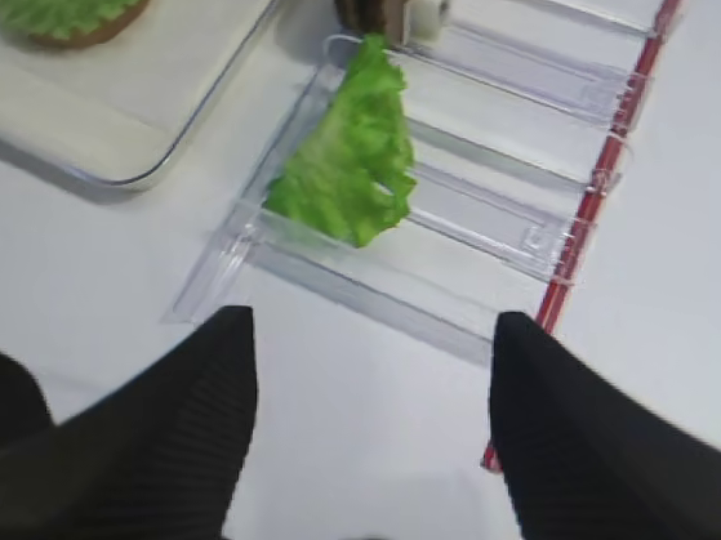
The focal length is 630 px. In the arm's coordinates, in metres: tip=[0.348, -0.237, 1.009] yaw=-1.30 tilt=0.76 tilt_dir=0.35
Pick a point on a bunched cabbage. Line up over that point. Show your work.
Bunched cabbage: at (347, 159)
Going straight down, the gripper lands at: (408, 413)
Gap right in the image ~ -0.026 m
Gap up in the image ~ 0.111 m
Image right, in the arm's axes = (cos(yaw), sin(yaw)) = (cos(-1.30), sin(-1.30)) = (0.267, -0.964)
Image up, in the arm's axes = (-sin(yaw), cos(yaw)) = (0.964, 0.267)
Move = gap right * image right + gap up * image up = -0.026 * (0.267, -0.964) + 0.111 * (0.964, 0.267) = (0.100, 0.055) m
New position = tip + move = (0.348, -0.237) + (0.100, 0.055) = (0.448, -0.182) m
Distance to move = sqrt(0.100**2 + 0.055**2) = 0.114 m
Lined up to begin with (within 0.02 m)? 0.114 >= 0.02, so no
